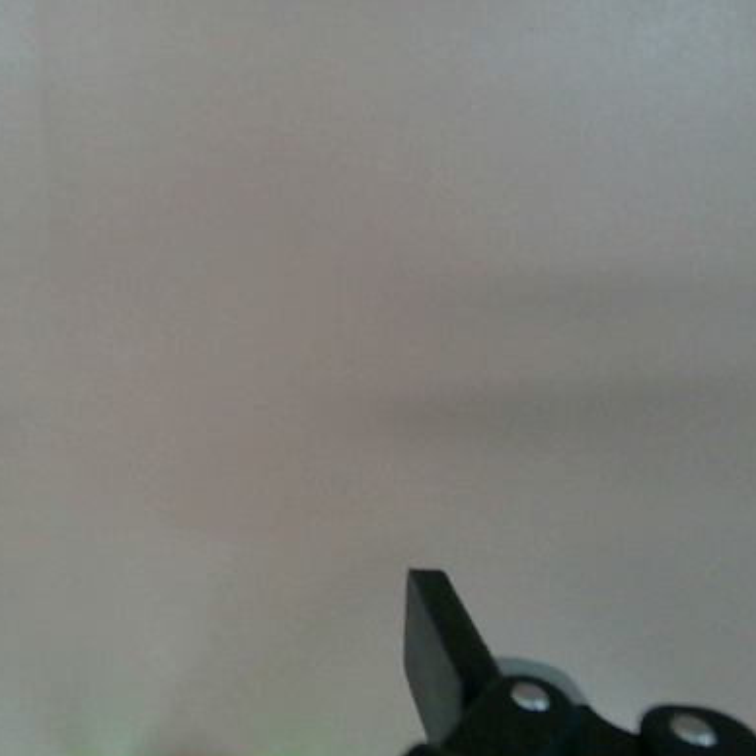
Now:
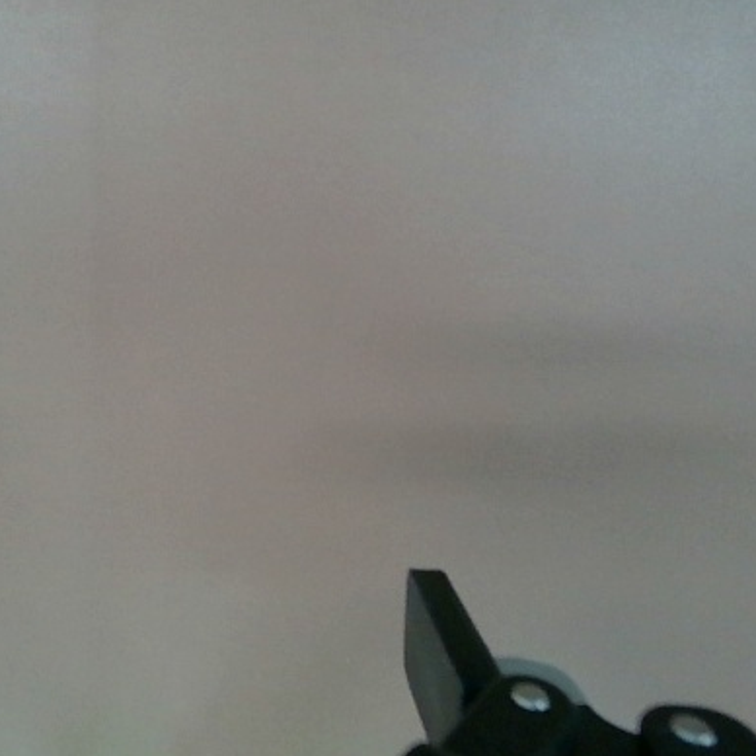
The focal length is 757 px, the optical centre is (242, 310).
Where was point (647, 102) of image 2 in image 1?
[616, 25]
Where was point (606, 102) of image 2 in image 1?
[573, 27]
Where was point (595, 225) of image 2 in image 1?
[566, 157]
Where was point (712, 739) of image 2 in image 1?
on the gripper
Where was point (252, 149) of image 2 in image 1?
[205, 95]
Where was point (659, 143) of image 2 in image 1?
[630, 68]
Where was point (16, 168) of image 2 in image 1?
out of view
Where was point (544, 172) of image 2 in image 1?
[510, 105]
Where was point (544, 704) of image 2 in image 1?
on the gripper
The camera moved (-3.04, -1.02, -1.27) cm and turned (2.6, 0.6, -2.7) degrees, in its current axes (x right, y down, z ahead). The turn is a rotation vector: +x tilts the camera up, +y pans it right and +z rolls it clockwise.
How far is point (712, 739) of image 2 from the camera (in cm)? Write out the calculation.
Match in image 1: it moves with the camera, so can't triangulate
Depth by eye ≈ 9.2 cm
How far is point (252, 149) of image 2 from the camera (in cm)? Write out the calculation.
Match in image 1: (205, 95)
Lens distortion: small
Corrected for the turn = (205, 95) rotated by (-2.6, -0.6, 2.7) degrees = (207, 130)
Disparity in x = 207 - 252 = -45 px
Pixels from centre = 207 - 242 = -35 px
Depth = (focal length * move right - pixels from centre * move ahead) / disparity = (757 * (-3.04) - (-35) * (-1.27)) / (-45) = (-2301.28 - 44.45) / (-45) = -2345.73 / (-45) = 52.1 cm
